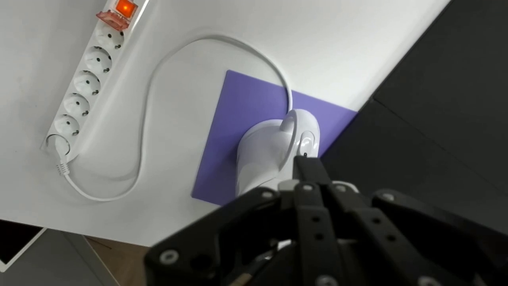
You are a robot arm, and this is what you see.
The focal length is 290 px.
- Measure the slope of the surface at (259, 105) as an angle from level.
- About 0°.
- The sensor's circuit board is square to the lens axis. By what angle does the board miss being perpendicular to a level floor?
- About 67°.
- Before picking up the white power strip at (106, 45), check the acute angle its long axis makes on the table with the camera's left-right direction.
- About 57°.
